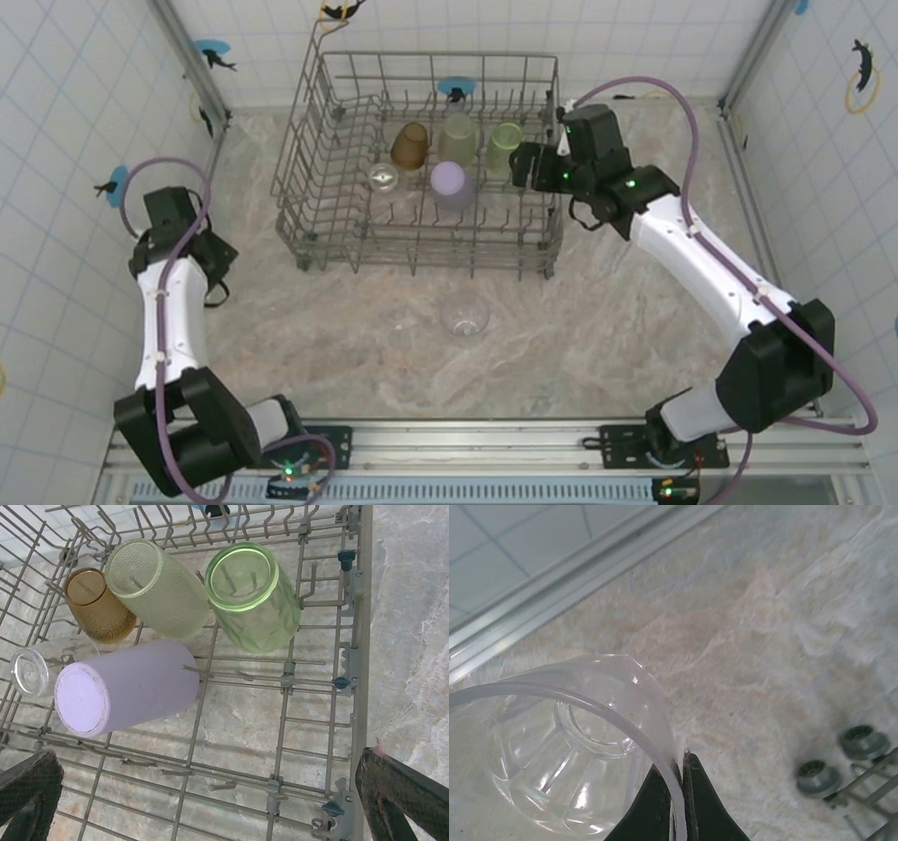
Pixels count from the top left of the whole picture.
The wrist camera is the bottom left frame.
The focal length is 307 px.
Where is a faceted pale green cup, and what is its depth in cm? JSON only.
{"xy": [249, 599], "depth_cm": 24.6}
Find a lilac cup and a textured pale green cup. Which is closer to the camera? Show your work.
Lilac cup: pixel (124, 689), depth ≈ 24.5 cm
Textured pale green cup: pixel (159, 587), depth ≈ 27.5 cm
Compare the depths: 24.5 < 27.5
Answer: lilac cup
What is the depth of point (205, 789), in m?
0.328
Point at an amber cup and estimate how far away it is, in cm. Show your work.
Pixel: (97, 606)
Endpoints: (71, 574), (122, 640)
Size in the image = √((122 - 71)² + (640 - 574)²) = 83 px
Real size ≈ 9.7 cm
Depth = focal length · real size / size in the image = 307 · 9.7 / 83 = 35.9 cm
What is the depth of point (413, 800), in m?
0.069
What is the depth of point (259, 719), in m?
0.336
